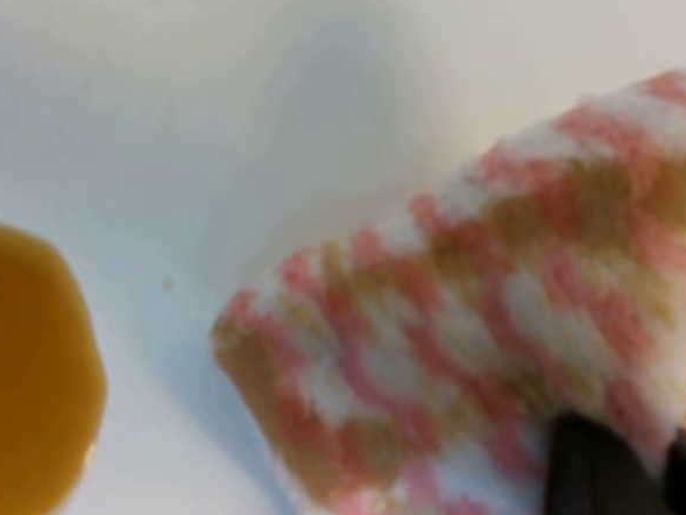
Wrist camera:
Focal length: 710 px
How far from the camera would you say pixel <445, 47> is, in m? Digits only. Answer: 0.196
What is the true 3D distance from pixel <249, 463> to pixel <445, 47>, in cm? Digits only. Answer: 12.1
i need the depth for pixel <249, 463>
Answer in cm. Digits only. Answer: 17.5
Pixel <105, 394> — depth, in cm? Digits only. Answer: 16.6
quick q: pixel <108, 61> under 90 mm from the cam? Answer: No.
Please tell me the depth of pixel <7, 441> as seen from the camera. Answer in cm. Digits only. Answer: 16.0
